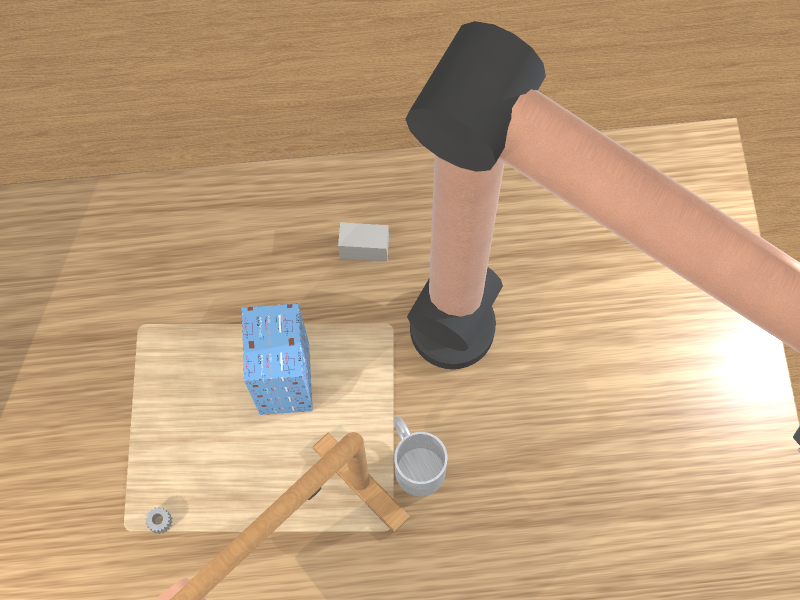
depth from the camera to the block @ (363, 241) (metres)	1.77
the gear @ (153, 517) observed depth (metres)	1.68
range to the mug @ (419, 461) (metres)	1.71
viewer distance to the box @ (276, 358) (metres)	1.58
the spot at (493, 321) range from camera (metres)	1.75
